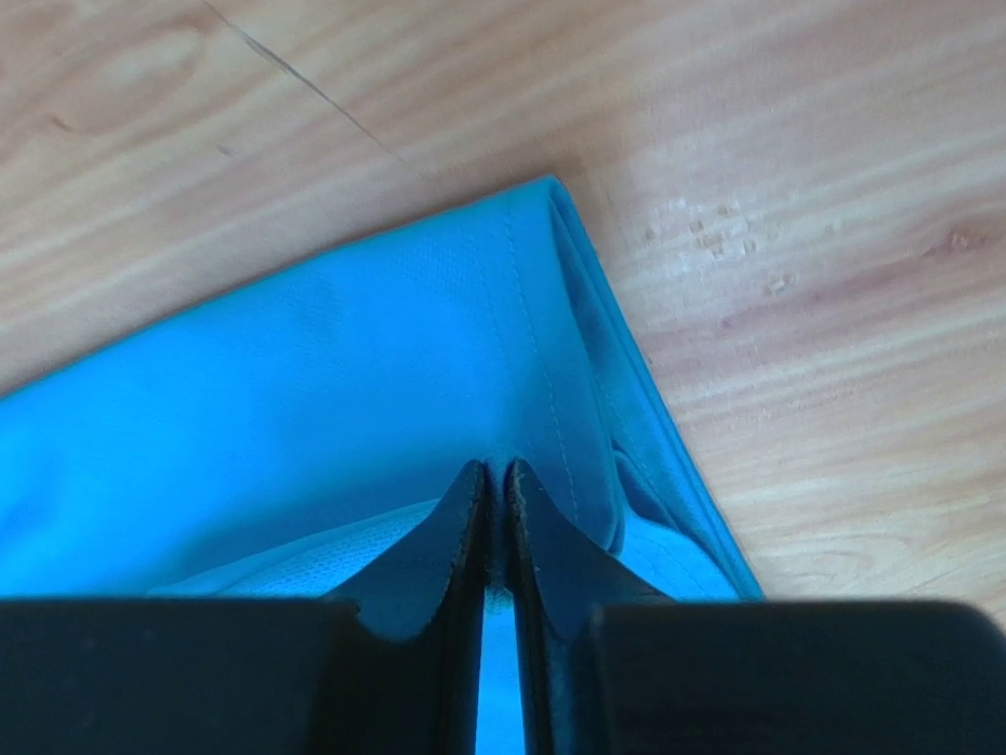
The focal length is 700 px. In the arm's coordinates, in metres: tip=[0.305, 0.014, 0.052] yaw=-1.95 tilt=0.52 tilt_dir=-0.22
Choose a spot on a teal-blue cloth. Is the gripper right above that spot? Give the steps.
Teal-blue cloth: pixel (222, 461)
Spot straight below the gripper: (512, 417)
Gap right in the image: about -0.082 m
Gap up in the image: about -0.019 m
Image right, in the arm's axes = (cos(yaw), sin(yaw)) = (cos(-1.95), sin(-1.95)) = (-0.370, -0.929)
Image up, in the arm's axes = (-sin(yaw), cos(yaw)) = (0.929, -0.370)
Move = gap right * image right + gap up * image up = -0.082 * (-0.370, -0.929) + (-0.019) * (0.929, -0.370) = (0.013, 0.083) m
New position = tip + move = (0.305, 0.014) + (0.013, 0.083) = (0.318, 0.097) m
Length of the move = sqrt(0.013^2 + 0.083^2) = 0.084 m
Lined up (within 0.02 m)? 0.084 >= 0.02, so no
